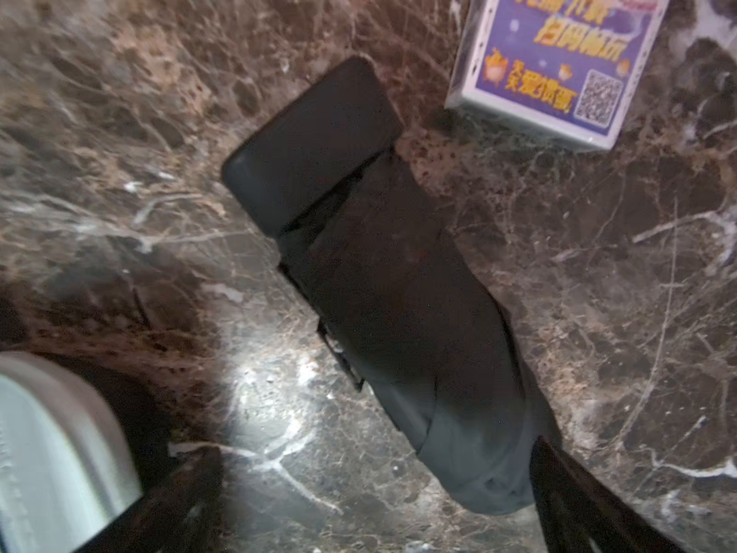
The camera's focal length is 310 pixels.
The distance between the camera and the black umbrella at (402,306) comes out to 9.3 centimeters.
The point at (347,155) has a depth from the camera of 8.6 centimeters.
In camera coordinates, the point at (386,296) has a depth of 9.1 centimeters.
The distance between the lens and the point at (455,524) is 17.1 centimeters.
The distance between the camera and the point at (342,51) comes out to 11.2 centimeters.
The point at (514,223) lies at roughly 13.6 centimeters from the camera.
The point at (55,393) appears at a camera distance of 9.1 centimeters.
